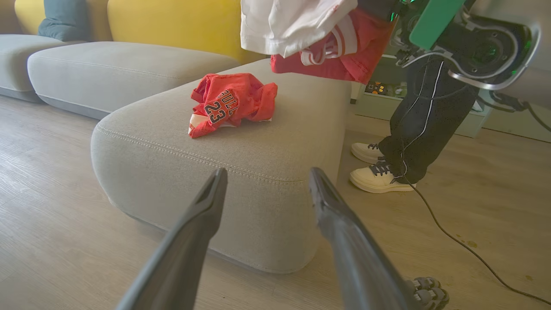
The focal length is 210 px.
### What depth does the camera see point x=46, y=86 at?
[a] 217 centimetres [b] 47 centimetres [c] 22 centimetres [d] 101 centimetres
[d] 101 centimetres

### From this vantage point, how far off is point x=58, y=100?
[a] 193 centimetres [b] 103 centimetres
[b] 103 centimetres

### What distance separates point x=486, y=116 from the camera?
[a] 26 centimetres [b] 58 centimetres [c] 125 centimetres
[c] 125 centimetres

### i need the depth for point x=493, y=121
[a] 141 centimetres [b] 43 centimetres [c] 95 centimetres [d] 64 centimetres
[a] 141 centimetres

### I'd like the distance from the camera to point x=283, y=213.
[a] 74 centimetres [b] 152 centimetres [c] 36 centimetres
[c] 36 centimetres

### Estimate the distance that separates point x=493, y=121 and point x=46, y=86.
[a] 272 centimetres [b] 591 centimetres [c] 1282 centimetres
[a] 272 centimetres

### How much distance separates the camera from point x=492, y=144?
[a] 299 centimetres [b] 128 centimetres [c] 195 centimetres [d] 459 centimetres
[b] 128 centimetres

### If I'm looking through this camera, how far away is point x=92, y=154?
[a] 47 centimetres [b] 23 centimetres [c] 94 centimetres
[a] 47 centimetres

